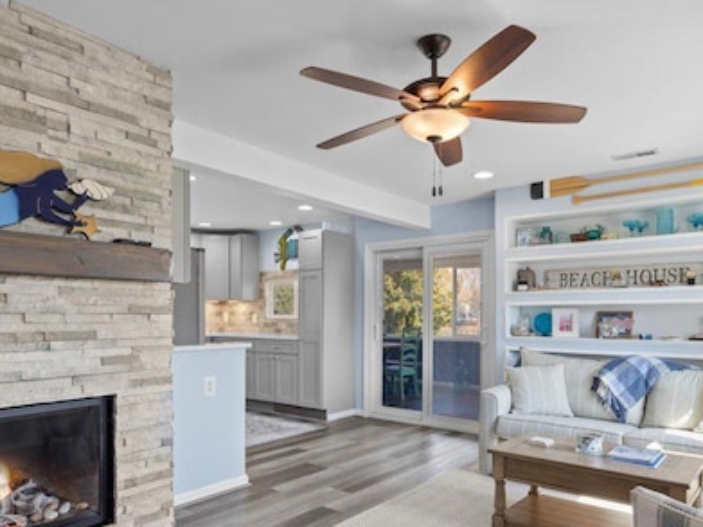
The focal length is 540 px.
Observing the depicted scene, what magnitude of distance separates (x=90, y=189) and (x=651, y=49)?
271cm

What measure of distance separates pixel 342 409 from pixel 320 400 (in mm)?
368

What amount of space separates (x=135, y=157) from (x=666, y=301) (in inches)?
160

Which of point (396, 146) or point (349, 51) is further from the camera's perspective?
point (396, 146)

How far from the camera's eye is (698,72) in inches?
113

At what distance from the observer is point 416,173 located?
468 cm

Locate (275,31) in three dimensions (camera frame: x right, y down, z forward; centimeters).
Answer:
(-34, -103, 251)

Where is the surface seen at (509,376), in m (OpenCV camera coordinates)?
(1.29, 0.93, 4.30)

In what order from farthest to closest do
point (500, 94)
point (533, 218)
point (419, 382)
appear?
point (419, 382) > point (533, 218) > point (500, 94)

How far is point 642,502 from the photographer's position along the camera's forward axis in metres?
1.82

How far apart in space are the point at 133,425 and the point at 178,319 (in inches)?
134

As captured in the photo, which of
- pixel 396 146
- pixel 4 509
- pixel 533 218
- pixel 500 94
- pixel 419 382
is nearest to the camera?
pixel 4 509

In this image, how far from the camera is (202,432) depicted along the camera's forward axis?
3.59 meters

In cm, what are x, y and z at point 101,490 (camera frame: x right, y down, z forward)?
(-120, 109, 250)

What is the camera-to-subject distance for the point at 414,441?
5.18 metres

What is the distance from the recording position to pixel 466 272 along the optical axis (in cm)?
588

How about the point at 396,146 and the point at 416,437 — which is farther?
the point at 416,437

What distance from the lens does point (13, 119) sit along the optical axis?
7.68ft

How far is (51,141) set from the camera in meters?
2.46

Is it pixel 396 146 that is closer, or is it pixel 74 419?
pixel 74 419

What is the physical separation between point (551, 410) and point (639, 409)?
2.03 feet

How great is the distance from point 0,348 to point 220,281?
5.49 metres

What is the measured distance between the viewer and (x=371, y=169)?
181 inches
